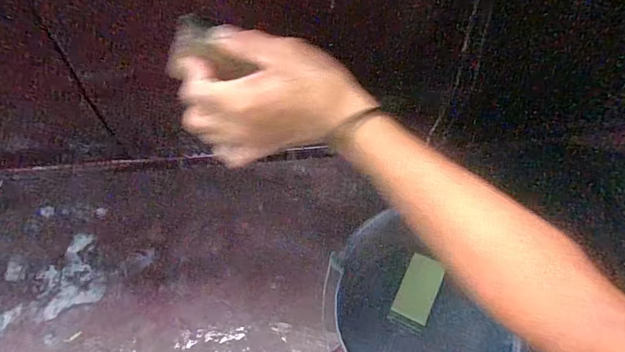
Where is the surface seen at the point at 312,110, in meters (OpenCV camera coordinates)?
(0.000, -0.052, 0.321)

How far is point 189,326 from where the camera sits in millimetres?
690

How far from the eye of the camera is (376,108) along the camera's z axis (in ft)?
1.059

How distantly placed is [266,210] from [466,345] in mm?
444

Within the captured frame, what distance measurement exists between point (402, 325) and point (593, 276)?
0.936 ft

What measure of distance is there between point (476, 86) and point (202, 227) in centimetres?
57.0

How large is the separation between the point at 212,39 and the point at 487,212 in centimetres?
26.3

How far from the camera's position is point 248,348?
669mm

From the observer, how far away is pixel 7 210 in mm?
823

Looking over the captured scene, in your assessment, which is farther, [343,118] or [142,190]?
[142,190]

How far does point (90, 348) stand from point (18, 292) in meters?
0.188

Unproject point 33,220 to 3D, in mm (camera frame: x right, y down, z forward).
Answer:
(-558, 89, 813)

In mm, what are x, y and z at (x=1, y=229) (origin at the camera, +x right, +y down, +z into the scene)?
(-613, 106, 802)

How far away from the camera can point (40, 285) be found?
2.418 ft

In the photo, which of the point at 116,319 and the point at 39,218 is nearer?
the point at 116,319

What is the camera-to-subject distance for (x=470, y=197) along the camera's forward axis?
0.312 meters

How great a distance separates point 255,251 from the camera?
776mm

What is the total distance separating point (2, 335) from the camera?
0.676m

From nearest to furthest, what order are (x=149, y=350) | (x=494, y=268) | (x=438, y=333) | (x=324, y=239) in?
(x=494, y=268), (x=438, y=333), (x=149, y=350), (x=324, y=239)

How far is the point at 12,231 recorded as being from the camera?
0.800 metres

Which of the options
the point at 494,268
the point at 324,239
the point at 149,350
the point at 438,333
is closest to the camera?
the point at 494,268

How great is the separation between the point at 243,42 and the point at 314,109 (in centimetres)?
8.6

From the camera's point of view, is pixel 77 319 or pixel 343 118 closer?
pixel 343 118
